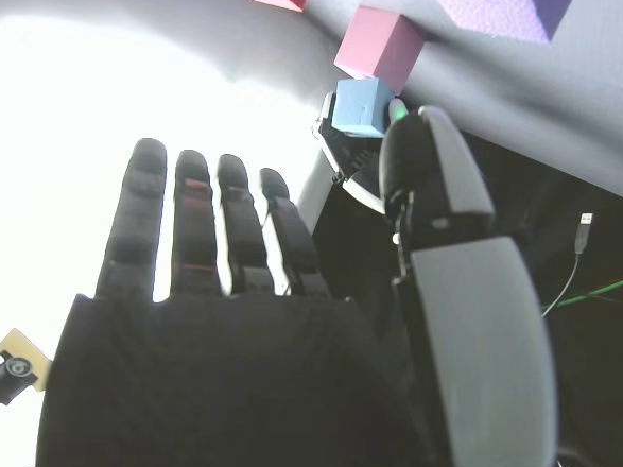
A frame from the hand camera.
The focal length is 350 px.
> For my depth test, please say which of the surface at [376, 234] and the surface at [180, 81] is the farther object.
the surface at [376, 234]
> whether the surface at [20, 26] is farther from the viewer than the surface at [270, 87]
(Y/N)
N
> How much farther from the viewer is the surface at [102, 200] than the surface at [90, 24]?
9.7 centimeters
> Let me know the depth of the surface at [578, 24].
29.2 centimeters
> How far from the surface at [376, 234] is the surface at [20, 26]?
93.2 centimeters
